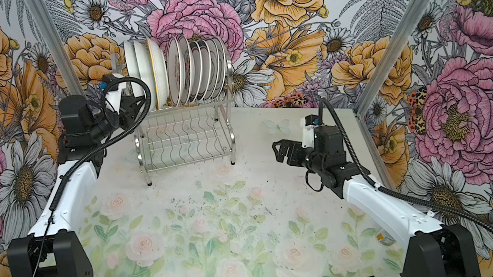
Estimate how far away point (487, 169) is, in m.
0.71
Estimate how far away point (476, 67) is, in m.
0.73
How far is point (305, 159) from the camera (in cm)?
76.1
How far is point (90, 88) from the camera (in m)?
1.19
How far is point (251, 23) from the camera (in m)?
0.98
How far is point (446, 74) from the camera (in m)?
0.82
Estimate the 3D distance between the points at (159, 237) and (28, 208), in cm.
41.2
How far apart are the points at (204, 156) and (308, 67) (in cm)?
53.4
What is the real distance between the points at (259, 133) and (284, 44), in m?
0.35
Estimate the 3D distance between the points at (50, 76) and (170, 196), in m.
0.59
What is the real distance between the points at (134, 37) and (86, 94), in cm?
36.6
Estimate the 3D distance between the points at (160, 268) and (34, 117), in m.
0.62
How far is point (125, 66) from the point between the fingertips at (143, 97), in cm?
9.6
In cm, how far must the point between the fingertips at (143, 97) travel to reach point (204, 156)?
34.6
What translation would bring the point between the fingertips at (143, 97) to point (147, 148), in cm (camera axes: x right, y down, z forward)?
-5.9, 14.9, 30.9
